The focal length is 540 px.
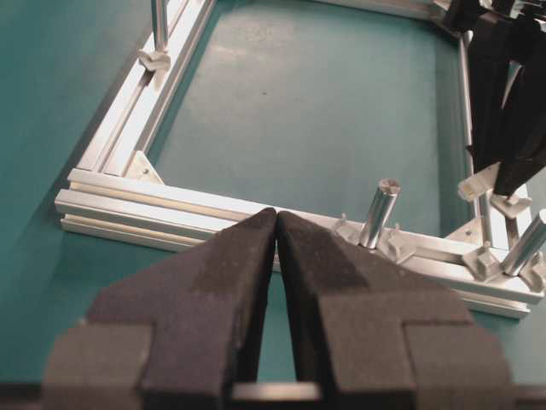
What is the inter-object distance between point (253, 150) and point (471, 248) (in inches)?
6.82

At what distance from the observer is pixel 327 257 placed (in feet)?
0.328

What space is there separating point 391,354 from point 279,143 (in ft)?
1.196

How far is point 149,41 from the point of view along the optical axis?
450mm

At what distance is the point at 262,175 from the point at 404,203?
0.107 m

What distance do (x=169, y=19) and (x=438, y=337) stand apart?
0.465 m

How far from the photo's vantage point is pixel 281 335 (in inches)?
12.73

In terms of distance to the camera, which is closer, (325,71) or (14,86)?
(14,86)

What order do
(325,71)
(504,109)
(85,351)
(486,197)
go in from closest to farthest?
(85,351), (504,109), (486,197), (325,71)

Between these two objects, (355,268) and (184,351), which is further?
(355,268)

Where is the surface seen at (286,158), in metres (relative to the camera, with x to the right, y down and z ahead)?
(0.018, -0.033, 0.419)

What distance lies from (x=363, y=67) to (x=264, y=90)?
10.1 centimetres

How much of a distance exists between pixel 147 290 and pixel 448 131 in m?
0.416

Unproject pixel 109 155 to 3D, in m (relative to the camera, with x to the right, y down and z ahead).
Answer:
(-0.108, -0.032, 0.382)

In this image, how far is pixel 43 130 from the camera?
416 mm

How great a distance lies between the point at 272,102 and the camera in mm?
459

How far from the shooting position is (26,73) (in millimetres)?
455

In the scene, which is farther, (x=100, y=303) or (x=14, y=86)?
(x=14, y=86)

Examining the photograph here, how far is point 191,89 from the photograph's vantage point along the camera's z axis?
460 mm

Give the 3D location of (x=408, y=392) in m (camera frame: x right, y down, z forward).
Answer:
(0.017, 0.023, 0.065)

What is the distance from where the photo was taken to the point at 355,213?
0.390 metres

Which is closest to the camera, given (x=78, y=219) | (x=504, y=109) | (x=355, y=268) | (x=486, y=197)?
(x=355, y=268)

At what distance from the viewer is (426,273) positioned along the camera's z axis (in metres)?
0.338
